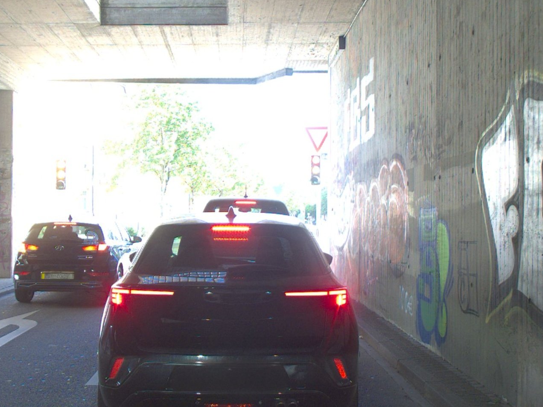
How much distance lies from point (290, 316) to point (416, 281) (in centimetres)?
434

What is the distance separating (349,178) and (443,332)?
639 cm

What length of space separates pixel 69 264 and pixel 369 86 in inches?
225

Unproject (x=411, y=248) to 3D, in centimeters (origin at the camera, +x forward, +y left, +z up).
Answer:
(865, -175, -53)

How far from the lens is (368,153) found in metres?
11.5

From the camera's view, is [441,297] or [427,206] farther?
[427,206]

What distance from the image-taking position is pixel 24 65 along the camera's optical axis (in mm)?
15594

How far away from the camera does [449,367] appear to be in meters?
6.76

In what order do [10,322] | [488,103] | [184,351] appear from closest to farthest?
1. [184,351]
2. [488,103]
3. [10,322]

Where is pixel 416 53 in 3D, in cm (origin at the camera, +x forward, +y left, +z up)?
(846, -177, 174)

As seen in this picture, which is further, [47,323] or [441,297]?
[47,323]

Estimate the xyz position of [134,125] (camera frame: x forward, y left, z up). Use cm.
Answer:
(5976, 1186, 646)

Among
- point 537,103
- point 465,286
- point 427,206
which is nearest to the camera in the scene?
point 537,103

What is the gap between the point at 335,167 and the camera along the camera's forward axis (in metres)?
15.2

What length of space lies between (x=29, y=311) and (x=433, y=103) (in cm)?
695

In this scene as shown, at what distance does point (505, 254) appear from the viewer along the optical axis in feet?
18.7

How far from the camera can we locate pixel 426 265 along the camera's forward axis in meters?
7.94

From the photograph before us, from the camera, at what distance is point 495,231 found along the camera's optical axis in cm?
592

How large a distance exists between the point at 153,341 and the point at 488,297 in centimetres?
316

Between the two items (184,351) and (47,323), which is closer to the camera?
(184,351)

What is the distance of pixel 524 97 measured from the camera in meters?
5.33

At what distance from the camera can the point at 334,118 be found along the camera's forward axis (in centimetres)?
1537

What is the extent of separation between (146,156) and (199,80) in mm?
37036
